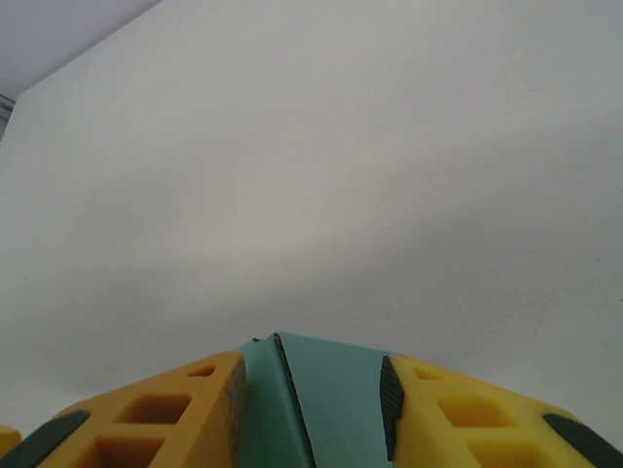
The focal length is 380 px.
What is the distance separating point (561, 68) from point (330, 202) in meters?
0.136

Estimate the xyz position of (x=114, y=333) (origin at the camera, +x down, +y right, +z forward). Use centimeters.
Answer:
(8.0, -15.9, 30.0)

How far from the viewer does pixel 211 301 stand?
256 millimetres

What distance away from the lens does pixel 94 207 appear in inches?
15.11

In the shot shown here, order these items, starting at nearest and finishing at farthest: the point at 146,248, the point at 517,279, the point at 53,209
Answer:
the point at 517,279, the point at 146,248, the point at 53,209

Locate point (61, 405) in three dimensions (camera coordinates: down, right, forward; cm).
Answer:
(14.0, -20.5, 30.7)

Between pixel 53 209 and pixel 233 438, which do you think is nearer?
pixel 233 438

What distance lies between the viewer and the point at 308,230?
23.3 cm

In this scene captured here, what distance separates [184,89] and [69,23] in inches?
11.43

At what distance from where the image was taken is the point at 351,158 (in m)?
0.234

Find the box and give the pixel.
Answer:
(331,400)

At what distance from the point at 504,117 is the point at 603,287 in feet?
0.303

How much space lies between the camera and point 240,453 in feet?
0.286

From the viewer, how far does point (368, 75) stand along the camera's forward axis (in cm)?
24.9

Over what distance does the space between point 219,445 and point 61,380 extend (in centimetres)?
32.3

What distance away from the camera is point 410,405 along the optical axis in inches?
2.78

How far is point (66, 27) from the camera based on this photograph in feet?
1.699

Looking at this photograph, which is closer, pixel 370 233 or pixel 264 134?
pixel 370 233
